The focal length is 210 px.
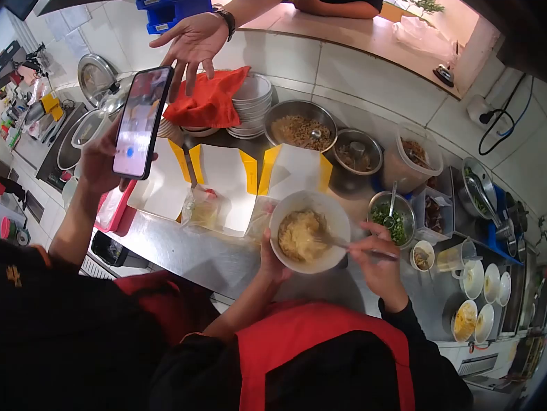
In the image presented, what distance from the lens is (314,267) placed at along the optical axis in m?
0.361

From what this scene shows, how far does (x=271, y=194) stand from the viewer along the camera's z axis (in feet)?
1.868

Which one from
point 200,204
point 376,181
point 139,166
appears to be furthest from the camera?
point 376,181

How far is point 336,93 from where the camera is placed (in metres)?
0.580

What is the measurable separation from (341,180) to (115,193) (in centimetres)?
78.9

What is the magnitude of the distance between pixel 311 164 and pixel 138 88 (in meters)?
0.429

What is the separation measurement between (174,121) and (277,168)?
33.8cm

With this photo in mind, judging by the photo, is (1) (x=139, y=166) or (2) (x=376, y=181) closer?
(1) (x=139, y=166)

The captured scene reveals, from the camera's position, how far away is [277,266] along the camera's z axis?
0.393m

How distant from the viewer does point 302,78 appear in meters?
0.592

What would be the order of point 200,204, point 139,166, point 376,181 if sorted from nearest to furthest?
1. point 139,166
2. point 200,204
3. point 376,181

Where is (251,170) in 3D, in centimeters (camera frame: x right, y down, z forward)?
(-5.2, -8.3, 50.2)

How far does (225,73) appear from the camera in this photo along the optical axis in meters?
0.620

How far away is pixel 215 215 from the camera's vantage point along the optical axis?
0.586m

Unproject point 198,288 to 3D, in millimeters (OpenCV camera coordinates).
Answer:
(-299, 335, 775)

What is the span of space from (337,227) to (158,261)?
498 millimetres

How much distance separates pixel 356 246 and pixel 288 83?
54.8 centimetres

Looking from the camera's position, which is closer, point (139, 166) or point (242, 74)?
point (139, 166)

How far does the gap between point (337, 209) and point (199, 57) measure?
37.9 cm

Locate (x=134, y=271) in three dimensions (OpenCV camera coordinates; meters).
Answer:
(-1.011, 0.480, 1.270)

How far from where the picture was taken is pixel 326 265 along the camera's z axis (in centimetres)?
35.7

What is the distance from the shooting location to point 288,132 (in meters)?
0.623
